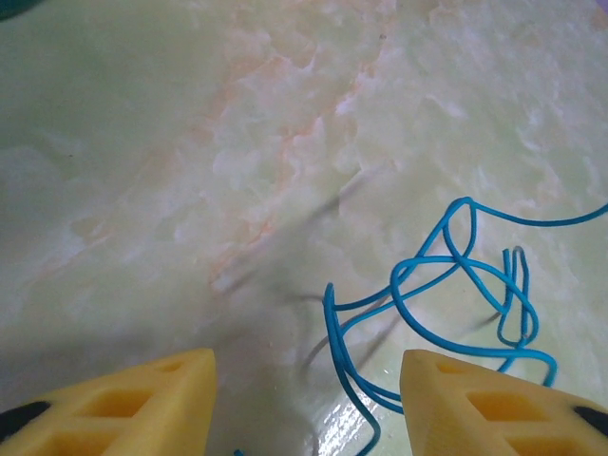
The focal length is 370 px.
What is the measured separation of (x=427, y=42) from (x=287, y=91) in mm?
113

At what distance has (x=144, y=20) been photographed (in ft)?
0.46

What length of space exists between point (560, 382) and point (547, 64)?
0.23 m

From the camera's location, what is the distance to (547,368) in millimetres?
171

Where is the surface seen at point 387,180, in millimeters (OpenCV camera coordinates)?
(37, -21, 166)

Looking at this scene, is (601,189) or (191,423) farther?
(601,189)

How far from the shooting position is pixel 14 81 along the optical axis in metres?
0.11

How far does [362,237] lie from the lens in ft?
0.49

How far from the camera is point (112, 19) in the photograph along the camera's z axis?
0.440 ft

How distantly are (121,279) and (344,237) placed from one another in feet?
0.26

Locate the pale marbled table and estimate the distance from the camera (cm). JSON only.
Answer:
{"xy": [190, 142], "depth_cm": 13.1}

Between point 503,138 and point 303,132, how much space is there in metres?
0.14

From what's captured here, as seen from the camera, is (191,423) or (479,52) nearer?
(191,423)

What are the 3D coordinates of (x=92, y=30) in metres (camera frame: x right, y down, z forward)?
(-0.074, -0.069, 0.129)

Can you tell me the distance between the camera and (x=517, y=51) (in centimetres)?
26.5

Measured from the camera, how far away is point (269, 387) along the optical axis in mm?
115

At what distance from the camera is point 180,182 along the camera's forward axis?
0.12 meters

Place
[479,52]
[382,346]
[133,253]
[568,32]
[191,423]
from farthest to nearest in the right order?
[568,32] > [479,52] > [382,346] > [133,253] > [191,423]
